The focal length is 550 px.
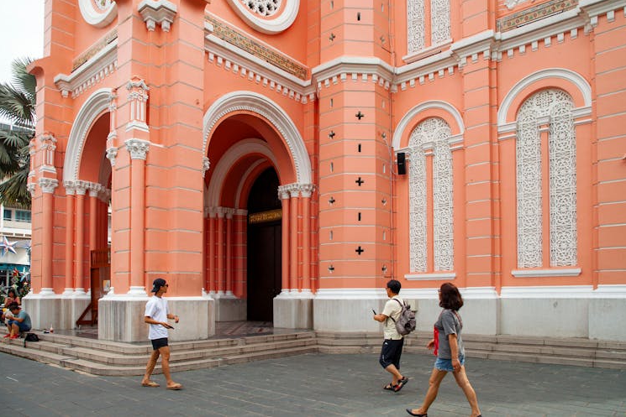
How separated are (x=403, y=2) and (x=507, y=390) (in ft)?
34.7

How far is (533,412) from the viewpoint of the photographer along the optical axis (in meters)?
6.45

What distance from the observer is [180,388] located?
781 cm

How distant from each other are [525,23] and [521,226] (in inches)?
179

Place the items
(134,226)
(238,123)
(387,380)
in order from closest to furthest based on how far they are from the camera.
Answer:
(387,380) < (134,226) < (238,123)

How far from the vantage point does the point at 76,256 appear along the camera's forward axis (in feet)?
47.0

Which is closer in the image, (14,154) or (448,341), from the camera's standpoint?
(448,341)

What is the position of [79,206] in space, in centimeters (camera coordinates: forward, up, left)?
(1454, 4, 621)

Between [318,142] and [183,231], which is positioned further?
[318,142]

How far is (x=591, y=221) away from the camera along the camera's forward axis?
1092 cm

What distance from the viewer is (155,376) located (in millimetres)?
8863

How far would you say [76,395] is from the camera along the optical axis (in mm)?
7430

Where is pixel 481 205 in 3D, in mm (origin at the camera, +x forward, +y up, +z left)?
(12216, 75, -3778)

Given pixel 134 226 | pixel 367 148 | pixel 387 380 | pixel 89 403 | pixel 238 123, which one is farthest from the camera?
pixel 238 123

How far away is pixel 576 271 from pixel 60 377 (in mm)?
9721

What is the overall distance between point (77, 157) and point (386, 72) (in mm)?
8360

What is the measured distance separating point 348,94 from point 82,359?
27.7 feet

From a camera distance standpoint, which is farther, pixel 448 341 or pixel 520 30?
pixel 520 30

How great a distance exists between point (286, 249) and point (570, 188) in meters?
7.16

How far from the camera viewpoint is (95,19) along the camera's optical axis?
13649 millimetres

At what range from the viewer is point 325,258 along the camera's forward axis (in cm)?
1360

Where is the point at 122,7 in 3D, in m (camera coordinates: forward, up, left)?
(11.72, 4.33, 4.09)

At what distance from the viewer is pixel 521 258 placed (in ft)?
38.9
